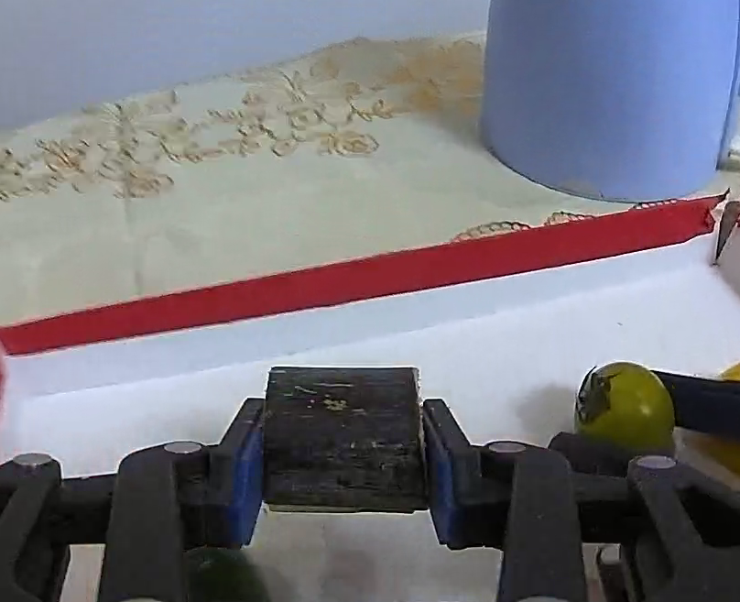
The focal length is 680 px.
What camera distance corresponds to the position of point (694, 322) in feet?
0.87

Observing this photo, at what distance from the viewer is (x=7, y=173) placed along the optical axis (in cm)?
38.2

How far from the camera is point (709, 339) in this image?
0.26 metres

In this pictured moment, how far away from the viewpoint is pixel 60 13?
93.8cm

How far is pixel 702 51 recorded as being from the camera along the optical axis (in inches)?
12.00

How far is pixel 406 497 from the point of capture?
0.423 ft

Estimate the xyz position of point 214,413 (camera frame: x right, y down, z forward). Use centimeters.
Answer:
(-5.5, 4.1, 23.8)

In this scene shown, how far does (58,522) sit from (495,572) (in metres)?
0.14

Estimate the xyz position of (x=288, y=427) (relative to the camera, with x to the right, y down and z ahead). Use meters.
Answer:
(-0.016, 0.025, 0.132)

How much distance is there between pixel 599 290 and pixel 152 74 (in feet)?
3.03

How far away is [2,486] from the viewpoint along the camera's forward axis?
0.280 ft

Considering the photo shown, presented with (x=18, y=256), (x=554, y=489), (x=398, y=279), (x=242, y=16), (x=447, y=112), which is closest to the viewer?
(x=554, y=489)

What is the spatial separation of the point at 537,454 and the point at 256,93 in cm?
40.7

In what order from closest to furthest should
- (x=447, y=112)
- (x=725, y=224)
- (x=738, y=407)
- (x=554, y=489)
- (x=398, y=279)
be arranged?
(x=554, y=489) → (x=738, y=407) → (x=398, y=279) → (x=725, y=224) → (x=447, y=112)

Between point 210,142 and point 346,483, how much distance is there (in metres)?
0.32

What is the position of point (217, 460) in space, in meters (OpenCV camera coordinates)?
(-0.024, 0.026, 0.107)

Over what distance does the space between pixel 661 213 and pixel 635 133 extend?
2.92 inches

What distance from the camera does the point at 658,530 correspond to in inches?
2.93

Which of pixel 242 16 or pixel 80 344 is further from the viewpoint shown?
pixel 242 16

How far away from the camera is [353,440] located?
0.13 meters

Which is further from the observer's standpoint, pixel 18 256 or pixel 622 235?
pixel 18 256

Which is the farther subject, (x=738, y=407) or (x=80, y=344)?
(x=80, y=344)

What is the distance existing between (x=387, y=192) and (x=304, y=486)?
243mm
